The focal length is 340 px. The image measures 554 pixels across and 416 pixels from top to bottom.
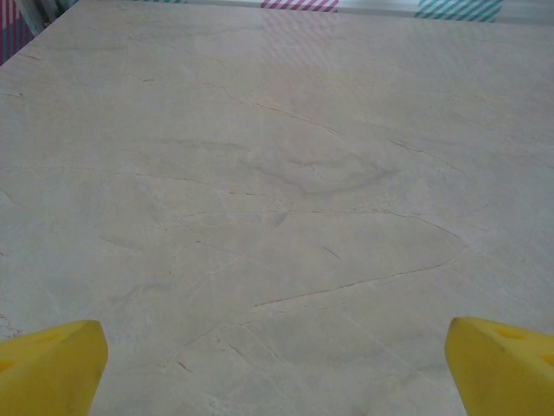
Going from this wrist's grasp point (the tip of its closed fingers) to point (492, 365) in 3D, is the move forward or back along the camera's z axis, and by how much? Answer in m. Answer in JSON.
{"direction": "back", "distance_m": 0.018}

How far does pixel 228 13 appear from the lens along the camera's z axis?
14.20 inches

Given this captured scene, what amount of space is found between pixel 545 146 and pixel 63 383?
0.296m

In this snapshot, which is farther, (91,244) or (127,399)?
(91,244)

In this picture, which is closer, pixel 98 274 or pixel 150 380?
pixel 150 380

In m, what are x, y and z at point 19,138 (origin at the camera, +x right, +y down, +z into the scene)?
(-0.174, -0.049, 0.232)

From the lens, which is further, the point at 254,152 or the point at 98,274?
the point at 254,152

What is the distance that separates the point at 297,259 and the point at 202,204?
0.064 meters

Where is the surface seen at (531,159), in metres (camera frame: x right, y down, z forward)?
(0.173, -0.033, 0.225)

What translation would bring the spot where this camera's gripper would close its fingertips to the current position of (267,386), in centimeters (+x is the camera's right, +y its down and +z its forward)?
(-0.2, 3.8, 4.6)

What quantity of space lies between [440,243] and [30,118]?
288 millimetres

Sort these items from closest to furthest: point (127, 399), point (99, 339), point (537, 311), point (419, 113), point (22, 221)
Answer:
point (99, 339)
point (127, 399)
point (537, 311)
point (22, 221)
point (419, 113)

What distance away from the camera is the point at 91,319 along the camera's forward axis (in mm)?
154

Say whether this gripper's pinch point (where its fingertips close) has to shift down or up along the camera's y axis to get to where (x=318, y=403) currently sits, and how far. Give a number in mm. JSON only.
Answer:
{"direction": "down", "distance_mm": 42}

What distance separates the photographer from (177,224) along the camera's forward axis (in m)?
0.189

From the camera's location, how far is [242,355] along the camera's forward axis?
0.146 metres

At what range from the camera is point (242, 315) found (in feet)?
0.515

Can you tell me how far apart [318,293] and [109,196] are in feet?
0.438

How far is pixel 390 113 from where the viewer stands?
254mm

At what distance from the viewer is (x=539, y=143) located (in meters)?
0.236

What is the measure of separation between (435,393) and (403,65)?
10.39 inches

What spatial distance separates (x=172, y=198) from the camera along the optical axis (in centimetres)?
20.0

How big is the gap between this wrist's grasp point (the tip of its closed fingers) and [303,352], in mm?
62

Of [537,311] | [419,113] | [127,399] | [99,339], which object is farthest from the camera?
[419,113]

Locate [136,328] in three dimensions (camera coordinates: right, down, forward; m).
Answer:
(-0.061, 0.054, 0.152)

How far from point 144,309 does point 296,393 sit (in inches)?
3.05

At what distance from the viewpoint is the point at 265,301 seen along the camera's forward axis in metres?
0.161
